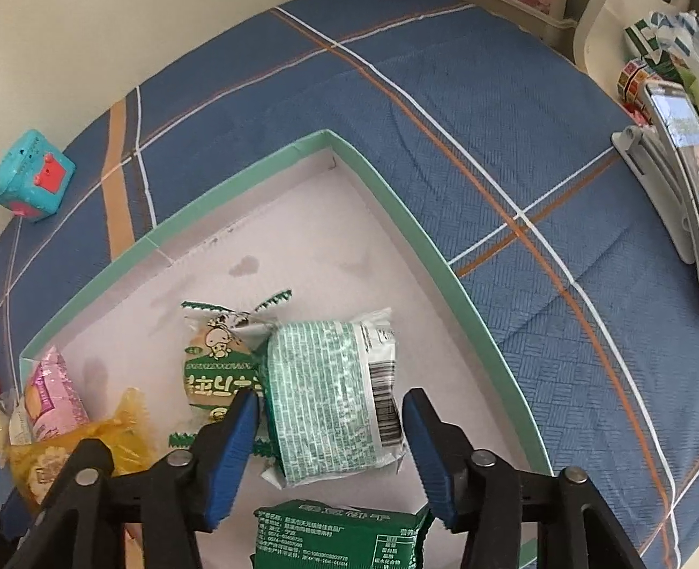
**Question:** Estimate the distance from the camera to pixel <470, 273>. No need to be exact.
**Answer:** I'd estimate 6 inches.

**Question:** Compute the depth of the green cartoon packet seen at <217, 364> in camera coordinates. No need to be exact.
**Answer:** It's about 5 inches away.

**Question:** depth of pixel <151, 486>
No need to be exact.
**Answer:** Roughly 2 inches.

**Question:** what depth is the pale green packet seen at <330, 391> at
No need to be exact.
**Answer:** Estimated at 5 inches.

